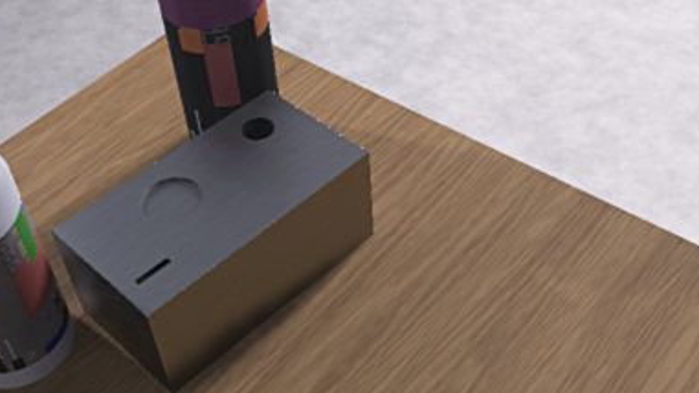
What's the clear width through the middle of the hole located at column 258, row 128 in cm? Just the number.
2.1

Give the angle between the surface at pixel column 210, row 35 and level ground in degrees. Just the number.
90

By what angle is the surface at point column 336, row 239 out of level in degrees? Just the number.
90

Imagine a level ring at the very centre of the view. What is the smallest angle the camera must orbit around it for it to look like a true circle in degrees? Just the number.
45

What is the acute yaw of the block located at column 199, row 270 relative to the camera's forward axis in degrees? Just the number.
48

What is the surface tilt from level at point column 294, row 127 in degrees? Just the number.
0

